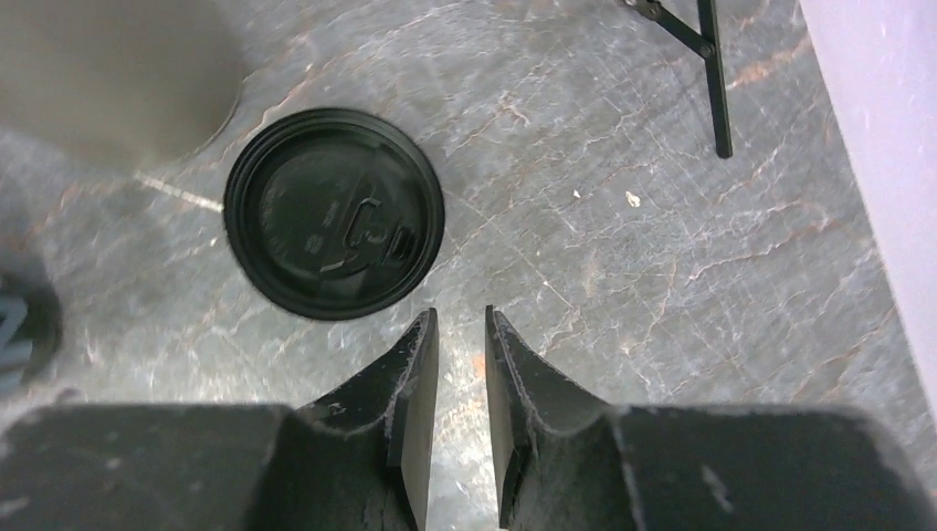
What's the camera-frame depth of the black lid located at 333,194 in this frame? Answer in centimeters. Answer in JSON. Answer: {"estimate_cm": 21.7}
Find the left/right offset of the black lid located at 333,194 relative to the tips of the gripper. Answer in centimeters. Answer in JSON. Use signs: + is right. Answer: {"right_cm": -5.9}
